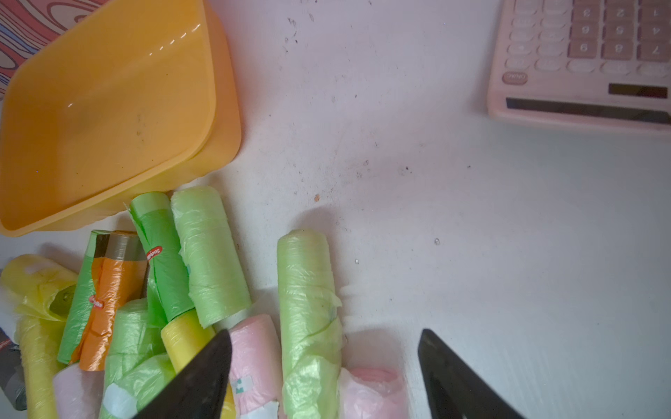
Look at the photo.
Relative to the pink roll located at [374, 397], the pink calculator located at [581, 66] is, in the camera's directions, 16.8 cm right, 24.5 cm up and 0.6 cm forward.
From the camera's view, the light green roll located at [311, 328] is located, with respect to the hand, on the left.
The vertical direction in the picture that takes the pink roll located at [374, 397] to the light green roll located at [311, 328] is up.
